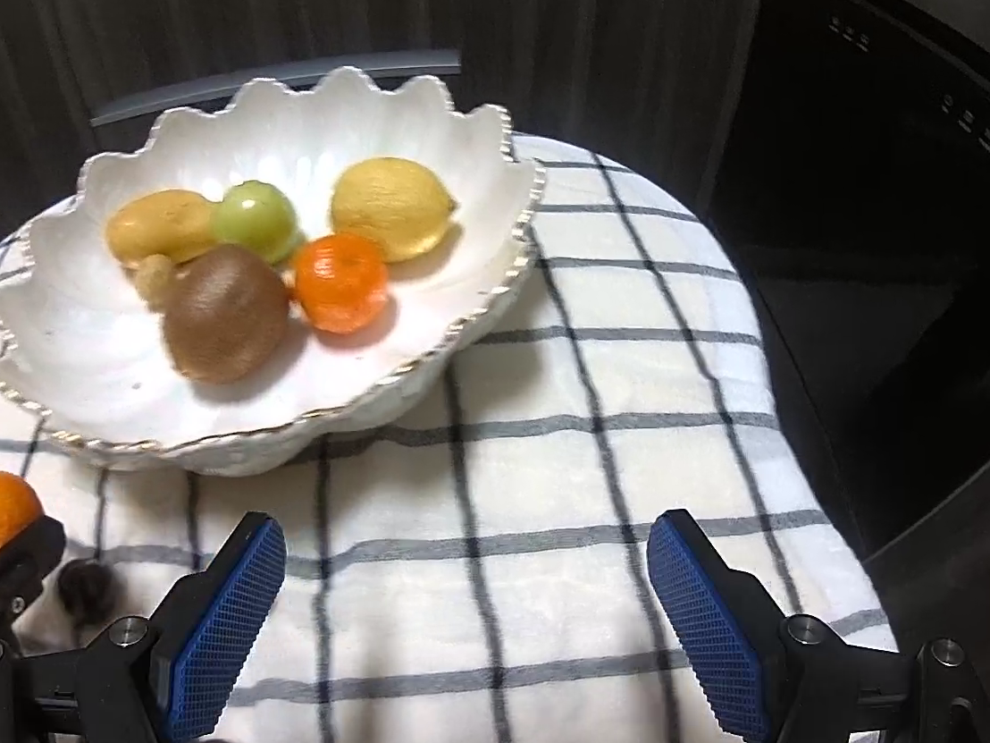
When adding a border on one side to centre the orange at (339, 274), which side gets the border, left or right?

left

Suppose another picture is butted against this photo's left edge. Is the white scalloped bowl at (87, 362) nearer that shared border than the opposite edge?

yes

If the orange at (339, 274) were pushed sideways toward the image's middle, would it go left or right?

right

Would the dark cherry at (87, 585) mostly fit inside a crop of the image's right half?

no

